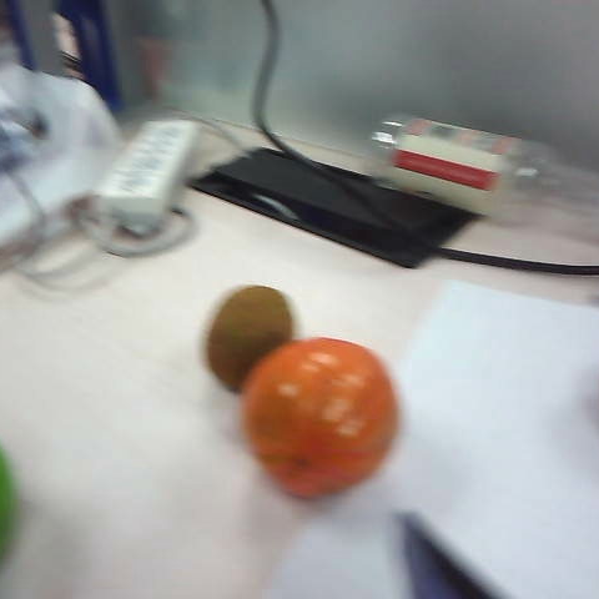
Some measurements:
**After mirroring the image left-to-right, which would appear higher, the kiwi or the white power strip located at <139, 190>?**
the white power strip

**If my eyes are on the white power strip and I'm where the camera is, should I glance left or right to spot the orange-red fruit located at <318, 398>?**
right

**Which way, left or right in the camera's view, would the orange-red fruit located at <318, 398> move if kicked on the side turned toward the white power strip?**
right

